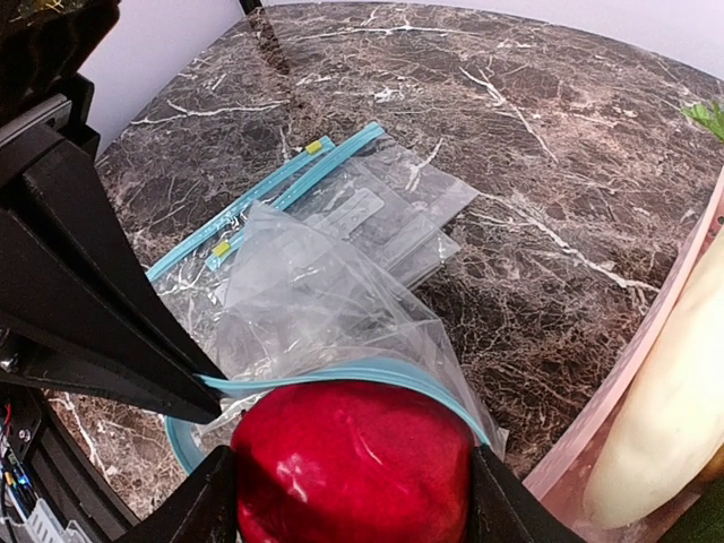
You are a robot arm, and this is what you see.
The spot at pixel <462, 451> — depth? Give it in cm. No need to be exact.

9 centimetres

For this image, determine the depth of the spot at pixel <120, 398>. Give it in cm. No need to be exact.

9 centimetres

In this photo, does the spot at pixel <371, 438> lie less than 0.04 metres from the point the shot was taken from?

no

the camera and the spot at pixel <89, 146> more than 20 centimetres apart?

no

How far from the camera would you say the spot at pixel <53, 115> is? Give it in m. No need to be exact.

0.08 metres

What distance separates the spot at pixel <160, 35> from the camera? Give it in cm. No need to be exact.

53 centimetres

